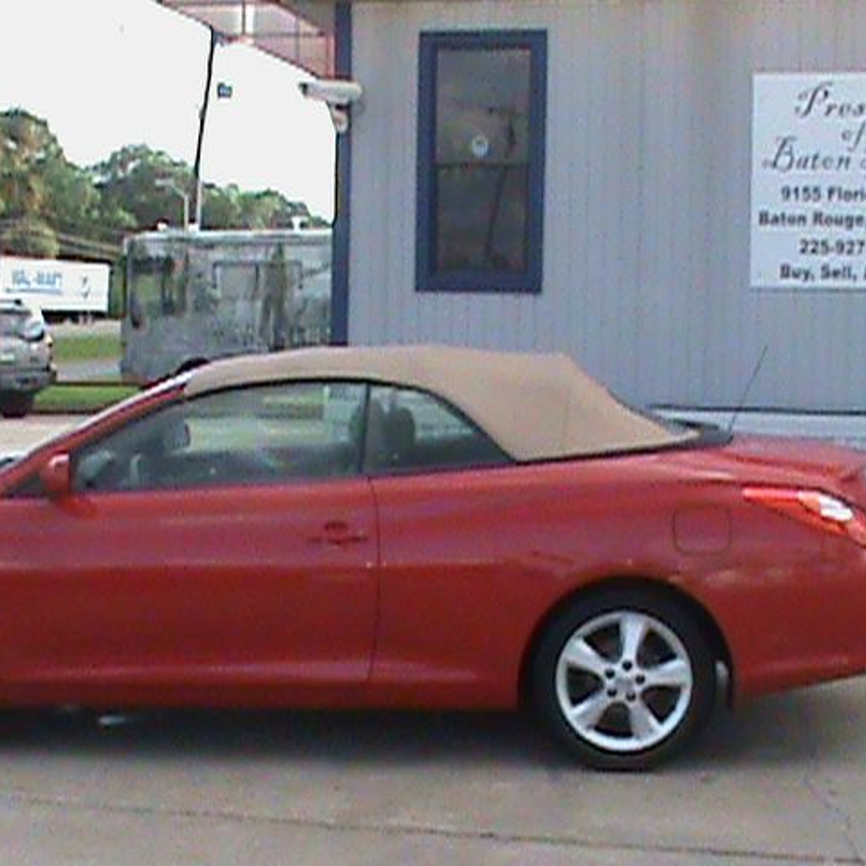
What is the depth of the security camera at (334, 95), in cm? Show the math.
Edges: (300, 92), (363, 94)
Real span ≈ 39.5 cm
Span in pixels = √((363 - 300)² + (94 - 92)²) = 63 px
Focal length ≈ 1580 px
Depth = focal length · real span / span in pixels = 1580 · 39.5 / 63 = 990.6 cm
